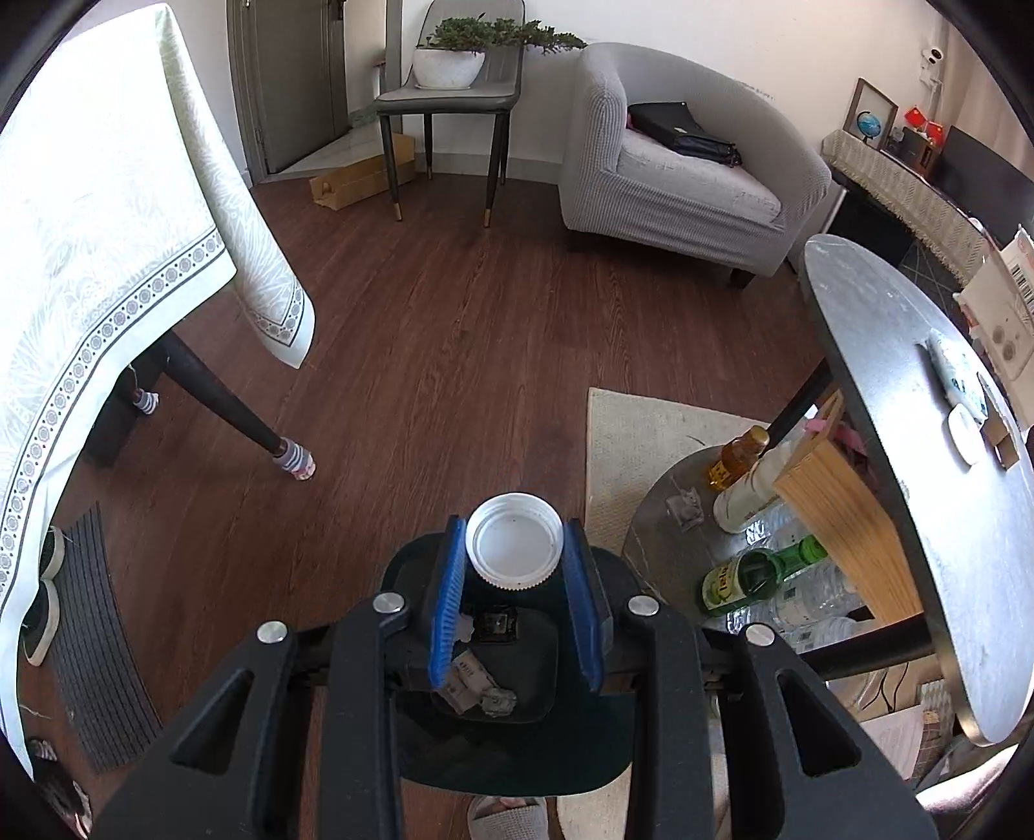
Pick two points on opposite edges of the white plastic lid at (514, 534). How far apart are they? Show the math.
True span ≈ 3.3 cm
Edges: (514, 492), (514, 590)
Span in the image = 590 − 492 = 98 px
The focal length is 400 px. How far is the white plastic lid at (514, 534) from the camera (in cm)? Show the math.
Depth = focal length × true span ÷ span in the image = 400 × 3.3 ÷ 98 = 13.5 cm
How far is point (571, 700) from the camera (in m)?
0.46
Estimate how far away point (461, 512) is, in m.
0.63
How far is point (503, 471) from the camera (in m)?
0.68
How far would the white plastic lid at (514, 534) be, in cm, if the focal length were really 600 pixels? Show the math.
Depth = focal length × true span ÷ span in the image = 600 × 3.3 ÷ 98 = 20.2 cm
